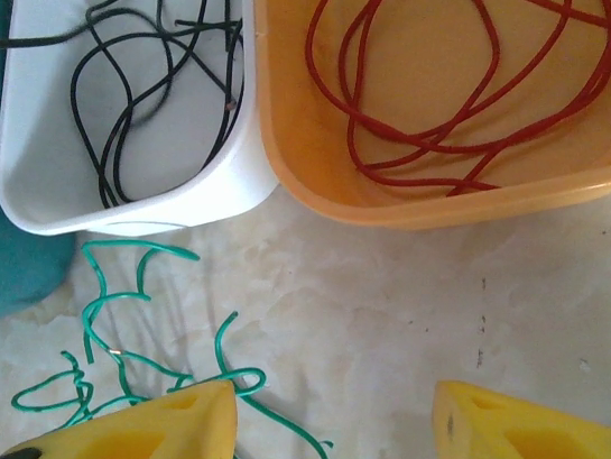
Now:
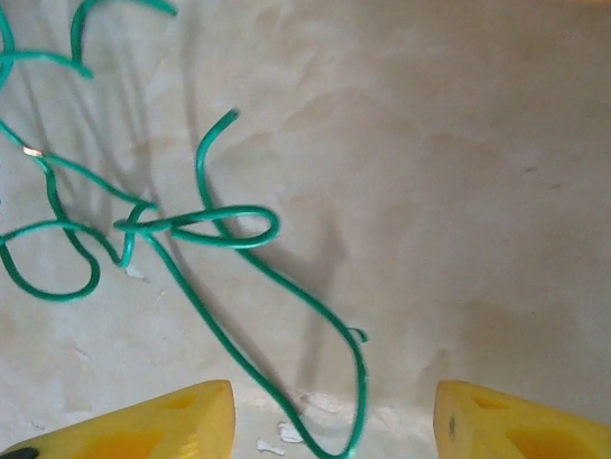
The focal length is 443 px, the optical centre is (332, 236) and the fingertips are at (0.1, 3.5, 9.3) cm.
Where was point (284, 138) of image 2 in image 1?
[267, 322]
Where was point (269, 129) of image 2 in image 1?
[258, 318]
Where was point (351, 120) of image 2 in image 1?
[306, 306]
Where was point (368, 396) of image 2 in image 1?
out of view
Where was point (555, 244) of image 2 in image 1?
[434, 365]
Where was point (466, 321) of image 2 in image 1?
[392, 426]
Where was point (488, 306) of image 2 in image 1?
[404, 414]
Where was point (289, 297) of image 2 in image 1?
[281, 428]
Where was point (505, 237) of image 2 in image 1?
[404, 366]
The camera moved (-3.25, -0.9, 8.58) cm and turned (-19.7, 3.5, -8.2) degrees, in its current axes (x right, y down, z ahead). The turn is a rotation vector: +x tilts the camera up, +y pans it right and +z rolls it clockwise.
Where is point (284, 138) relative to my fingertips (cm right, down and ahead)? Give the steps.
In image 1: (267, 322)
Lens distortion: small
Corrected for the turn = (267, 322) rotated by (19.7, -3.5, 8.2) degrees = (238, 156)
Disparity in x = 238 − 284 = -46 px
Pixels from centre = 238 − 332 = -94 px
Depth = (focal length × move right − pixels from centre × move ahead) ÷ disparity = (443 × (-3.25) − (-94) × 8.58) ÷ (-46) = (-1439.75 − (-806.52)) ÷ (-46) = -633.23 ÷ (-46) = 13.8 cm
Right of the camera = (x − centre x) × depth ÷ focal length = (284 − 332) × 13.8 ÷ 443 = -1.5 cm
Down from the camera = (y − centre y) × depth ÷ focal length = (138 − 236) × 13.8 ÷ 443 = -3.1 cm
Offset = (right, down, depth) − fingertips = (-1.5, -3.1, 13.8) − (0.1, 3.5, 9.3) = (-1.6, -6.6, 4.5) cm
If I closed now, would that point be between the fingertips? no
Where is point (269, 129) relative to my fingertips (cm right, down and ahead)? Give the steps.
In image 1: (258, 318)
Lens distortion: small
Corrected for the turn = (258, 318) rotated by (19.7, -3.5, 8.2) degrees = (230, 151)
Disparity in x = 230 − 269 = -39 px
Pixels from centre = 230 − 332 = -102 px
Depth = (focal length × move right − pixels from centre × move ahead) ÷ disparity = (443 × (-3.25) − (-102) × 8.58) ÷ (-39) = (-1439.75 − (-875.16)) ÷ (-39) = -564.59 ÷ (-39) = 14.5 cm
Right of the camera = (x − centre x) × depth ÷ focal length = (269 − 332) × 14.5 ÷ 443 = -2.1 cm
Down from the camera = (y − centre y) × depth ÷ focal length = (129 − 236) × 14.5 ÷ 443 = -3.5 cm
Offset = (right, down, depth) − fingertips = (-2.1, -3.5, 14.5) − (0.1, 3.5, 9.3) = (-2.2, -7.0, 5.2) cm
If I closed now, would that point be between the fingertips? no
